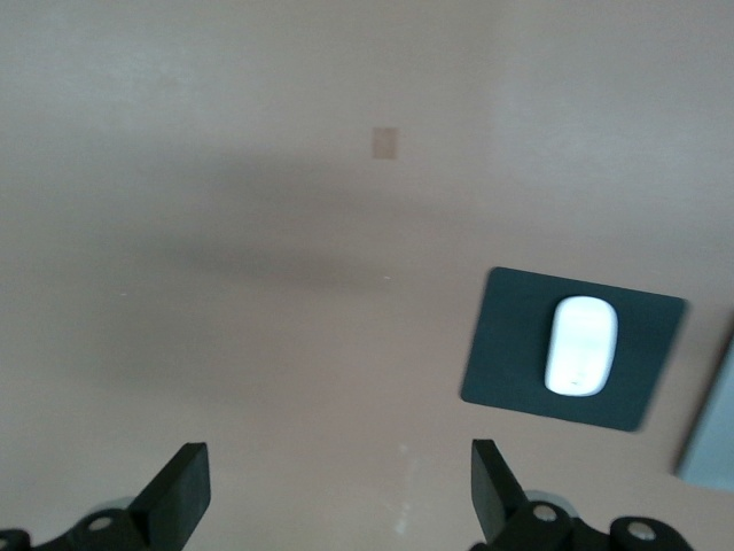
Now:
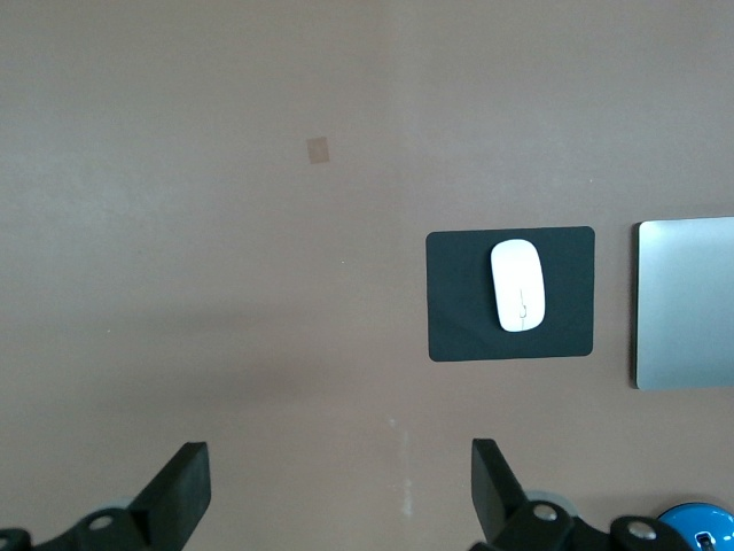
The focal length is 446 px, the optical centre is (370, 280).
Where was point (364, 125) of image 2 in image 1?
[447, 124]
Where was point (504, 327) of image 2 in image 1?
[549, 386]
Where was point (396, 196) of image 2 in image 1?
[465, 217]
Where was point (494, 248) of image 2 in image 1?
[565, 301]
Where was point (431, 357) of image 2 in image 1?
[461, 395]
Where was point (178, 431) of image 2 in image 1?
[183, 406]
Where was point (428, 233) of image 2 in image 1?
[493, 266]
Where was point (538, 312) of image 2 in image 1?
[593, 382]
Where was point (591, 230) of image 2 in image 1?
[684, 303]
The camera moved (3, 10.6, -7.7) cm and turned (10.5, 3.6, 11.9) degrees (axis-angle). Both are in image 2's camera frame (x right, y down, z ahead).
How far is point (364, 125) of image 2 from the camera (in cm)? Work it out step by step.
In image 1: (447, 124)
Lens distortion: small
Without the rotation = (447, 124) rotated by (-10.5, -3.6, -11.9) degrees = (392, 202)
Disparity in y = 202 - 125 = 77 px
Pixels from centre = 202 - 280 = -78 px
Depth = (focal length * move down - pixels from centre * move ahead) / disparity = (446 * 10.6 - (-78) * (-7.7)) / 77 = (4727.6 - 600.6) / 77 = 4127 / 77 = 53.6 cm
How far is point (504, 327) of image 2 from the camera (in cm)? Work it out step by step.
In image 1: (549, 386)
Lens distortion: small
Without the rotation = (549, 386) rotated by (-10.5, -3.6, -11.9) degrees = (553, 434)
Disparity in y = 434 - 327 = 107 px
Pixels from centre = 434 - 280 = 154 px
Depth = (focal length * move down - pixels from centre * move ahead) / disparity = (446 * 10.6 - 154 * (-7.7)) / 107 = (4727.6 - (-1185.8)) / 107 = 5913.4 / 107 = 55.3 cm
